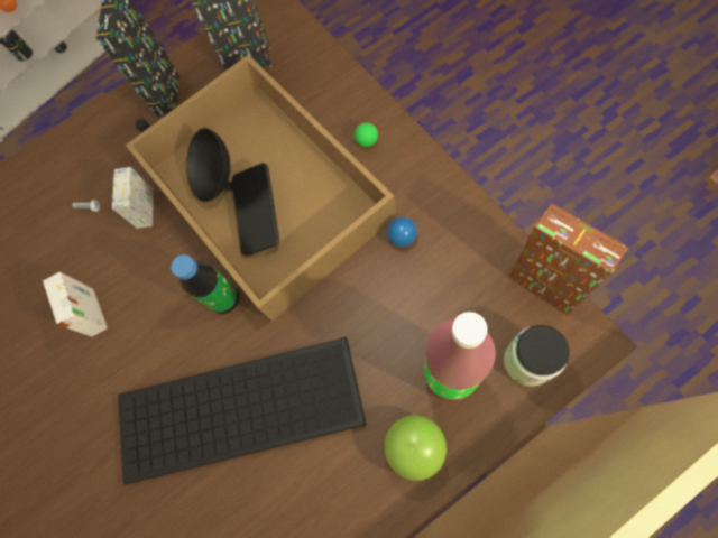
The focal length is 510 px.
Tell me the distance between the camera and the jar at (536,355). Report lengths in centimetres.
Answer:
65.0
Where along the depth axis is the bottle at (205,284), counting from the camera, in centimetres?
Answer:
71.1
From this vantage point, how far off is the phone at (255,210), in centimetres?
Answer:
83.7
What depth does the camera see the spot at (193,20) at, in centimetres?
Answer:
218.7
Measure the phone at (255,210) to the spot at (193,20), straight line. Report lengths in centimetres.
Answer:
174.1
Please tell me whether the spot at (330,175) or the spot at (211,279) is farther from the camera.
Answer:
spot at (330,175)
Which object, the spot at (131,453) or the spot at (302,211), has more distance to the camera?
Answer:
spot at (302,211)
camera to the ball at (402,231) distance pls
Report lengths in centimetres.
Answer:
78.4
